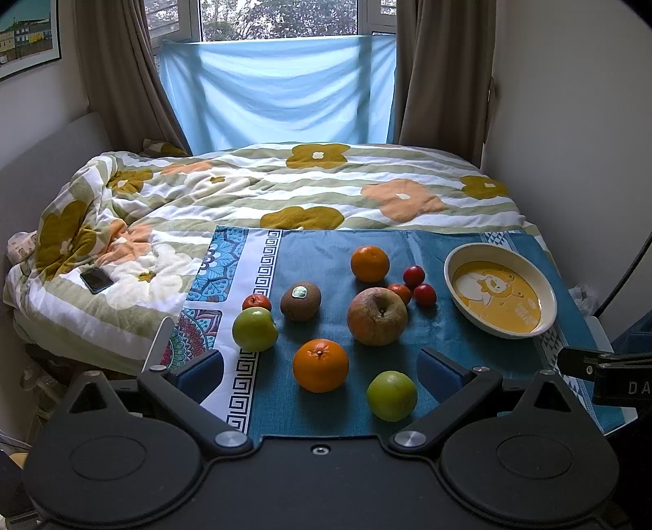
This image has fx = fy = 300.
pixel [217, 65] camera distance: 50 in
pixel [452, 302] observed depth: 16 in
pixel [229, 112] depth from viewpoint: 58 in
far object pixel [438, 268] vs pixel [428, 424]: pixel [438, 268]
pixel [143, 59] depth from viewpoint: 42 in
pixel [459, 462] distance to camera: 2 in
